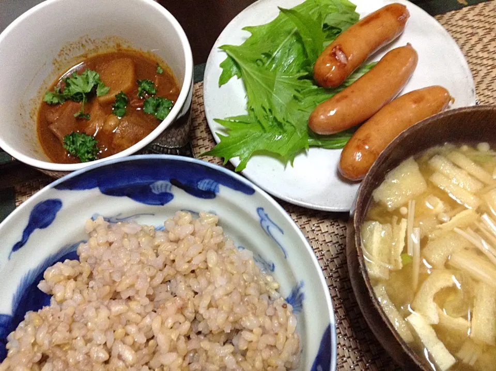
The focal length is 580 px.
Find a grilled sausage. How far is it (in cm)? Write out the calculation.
Position in the image: (389, 128)
Endpoints: (339, 169), (442, 86)
Apparent span = sqrt((442 - 339)^2 + (169 - 86)^2) = 132 px
Actual span ≈ 8.2 cm
Depth = focal length * actual span / apparent span = 580 * 8.2 / 132 = 36.0 cm
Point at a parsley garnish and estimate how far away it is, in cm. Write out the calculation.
Position in the image: (77, 90)
Endpoints: (45, 101), (102, 82)
Apparent span = sqrt((102 - 45)^2 + (101 - 82)^2) = 60 px
Actual span ≈ 3.7 cm
Depth = focal length * actual span / apparent span = 580 * 3.7 / 60 = 35.8 cm
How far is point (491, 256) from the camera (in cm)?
30.7
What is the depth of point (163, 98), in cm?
34.7
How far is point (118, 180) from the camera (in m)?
0.317
